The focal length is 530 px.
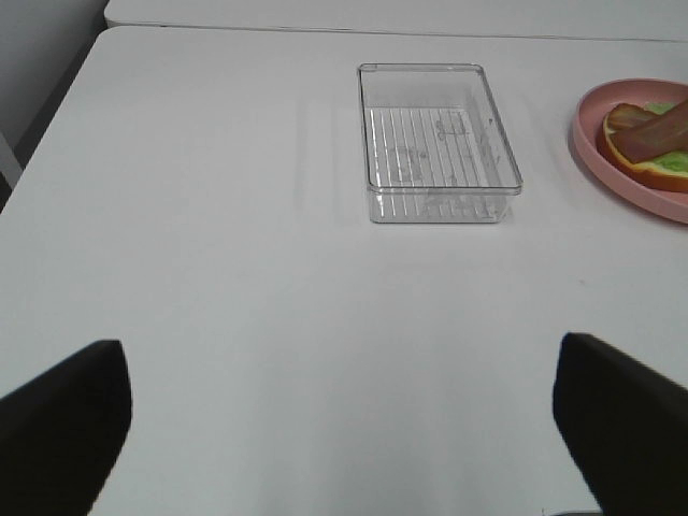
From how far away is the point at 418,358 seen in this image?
15.48 inches

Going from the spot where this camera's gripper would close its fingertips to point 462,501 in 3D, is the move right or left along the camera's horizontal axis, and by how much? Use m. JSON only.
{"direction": "right", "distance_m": 0.075}

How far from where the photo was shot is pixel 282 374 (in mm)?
382

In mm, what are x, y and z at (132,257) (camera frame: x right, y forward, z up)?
(-175, 447, -19)

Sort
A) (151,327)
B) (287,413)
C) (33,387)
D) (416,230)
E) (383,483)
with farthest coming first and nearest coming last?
(416,230) → (151,327) → (287,413) → (383,483) → (33,387)

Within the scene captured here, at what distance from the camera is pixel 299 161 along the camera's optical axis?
0.533 meters

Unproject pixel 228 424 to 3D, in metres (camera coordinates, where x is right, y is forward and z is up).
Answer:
(-0.076, 0.357, -0.127)

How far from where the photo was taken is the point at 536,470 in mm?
344

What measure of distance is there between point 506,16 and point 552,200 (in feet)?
1.164

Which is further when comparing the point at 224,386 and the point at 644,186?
the point at 644,186

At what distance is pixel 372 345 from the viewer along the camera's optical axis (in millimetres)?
399

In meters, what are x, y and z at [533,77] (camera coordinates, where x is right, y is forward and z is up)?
(0.232, 0.645, 0.189)

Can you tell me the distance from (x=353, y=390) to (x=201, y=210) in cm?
21.9

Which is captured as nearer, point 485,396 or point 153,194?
point 485,396

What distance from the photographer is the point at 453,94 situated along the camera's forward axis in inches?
23.33

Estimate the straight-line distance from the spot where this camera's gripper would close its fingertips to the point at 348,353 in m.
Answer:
0.279

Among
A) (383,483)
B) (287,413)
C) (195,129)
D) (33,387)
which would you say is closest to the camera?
(33,387)

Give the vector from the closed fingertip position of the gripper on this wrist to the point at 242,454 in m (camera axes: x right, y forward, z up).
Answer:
(-0.064, 0.224, -0.110)

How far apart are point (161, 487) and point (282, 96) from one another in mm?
419

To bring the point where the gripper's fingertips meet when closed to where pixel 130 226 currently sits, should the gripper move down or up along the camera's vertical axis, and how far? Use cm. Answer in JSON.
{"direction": "up", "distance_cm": 3.9}

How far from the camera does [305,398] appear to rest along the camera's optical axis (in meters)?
0.371

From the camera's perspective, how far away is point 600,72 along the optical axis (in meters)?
0.656

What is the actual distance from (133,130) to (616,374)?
54.7 cm

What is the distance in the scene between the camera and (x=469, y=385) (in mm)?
380

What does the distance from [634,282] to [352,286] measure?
23.7 cm

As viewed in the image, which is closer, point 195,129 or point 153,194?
point 153,194

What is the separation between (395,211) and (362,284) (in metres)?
0.081
